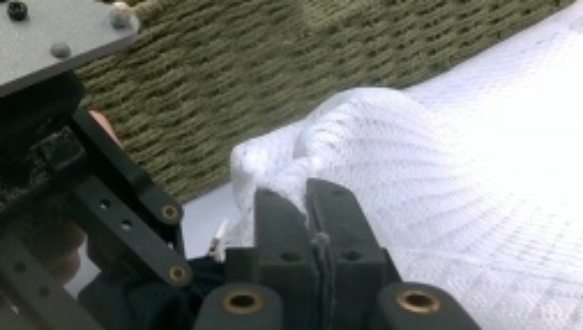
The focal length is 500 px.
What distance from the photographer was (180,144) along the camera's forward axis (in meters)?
0.293

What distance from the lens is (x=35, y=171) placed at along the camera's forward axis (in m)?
0.148

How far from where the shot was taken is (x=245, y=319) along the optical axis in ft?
0.219

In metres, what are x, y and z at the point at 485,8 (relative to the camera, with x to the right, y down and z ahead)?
(0.126, -0.103, 0.344)

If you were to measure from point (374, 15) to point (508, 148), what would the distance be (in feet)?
0.361

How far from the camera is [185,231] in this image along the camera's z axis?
292 mm

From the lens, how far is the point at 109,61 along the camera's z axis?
250 mm

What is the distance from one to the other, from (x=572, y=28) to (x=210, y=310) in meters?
0.369

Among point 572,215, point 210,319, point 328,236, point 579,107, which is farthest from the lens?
point 579,107

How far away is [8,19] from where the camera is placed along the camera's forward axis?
112mm

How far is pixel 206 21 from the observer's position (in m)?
0.266

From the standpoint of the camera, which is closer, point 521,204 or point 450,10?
point 521,204

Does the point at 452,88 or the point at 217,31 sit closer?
the point at 217,31

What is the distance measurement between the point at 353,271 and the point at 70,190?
0.115m

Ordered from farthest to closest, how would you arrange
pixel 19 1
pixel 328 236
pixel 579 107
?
pixel 579 107, pixel 19 1, pixel 328 236

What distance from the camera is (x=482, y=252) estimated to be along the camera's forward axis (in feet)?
0.752

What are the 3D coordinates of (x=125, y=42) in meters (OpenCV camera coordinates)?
(-0.042, -0.031, 0.125)

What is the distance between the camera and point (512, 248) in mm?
233

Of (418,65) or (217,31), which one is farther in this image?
(418,65)

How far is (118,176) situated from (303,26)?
16.3cm

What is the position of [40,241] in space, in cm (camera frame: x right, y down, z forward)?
(-8.7, 2.6, 16.6)

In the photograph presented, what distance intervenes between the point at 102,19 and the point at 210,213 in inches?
7.39

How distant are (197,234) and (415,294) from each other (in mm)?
228
